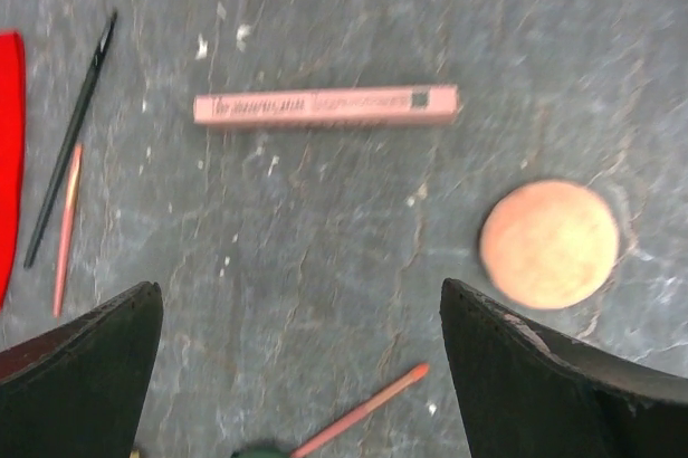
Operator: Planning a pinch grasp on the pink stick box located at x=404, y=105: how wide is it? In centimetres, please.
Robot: 1.7 cm
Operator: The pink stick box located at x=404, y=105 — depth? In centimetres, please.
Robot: 22.4 cm
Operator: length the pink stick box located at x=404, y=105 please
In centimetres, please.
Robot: 12.8 cm
